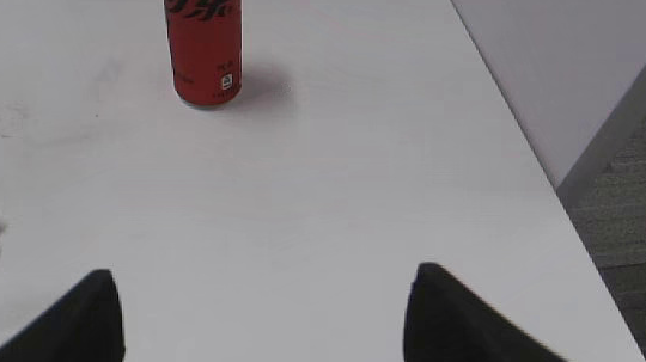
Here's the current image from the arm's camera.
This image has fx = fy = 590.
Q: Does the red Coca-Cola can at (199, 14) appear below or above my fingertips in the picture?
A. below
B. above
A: B
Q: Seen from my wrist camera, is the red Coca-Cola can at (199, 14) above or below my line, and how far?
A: Up by 1.7 centimeters.
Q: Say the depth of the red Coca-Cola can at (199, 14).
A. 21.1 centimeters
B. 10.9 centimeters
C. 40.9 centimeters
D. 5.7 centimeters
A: C
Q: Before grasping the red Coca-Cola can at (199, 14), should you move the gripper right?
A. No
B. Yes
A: A
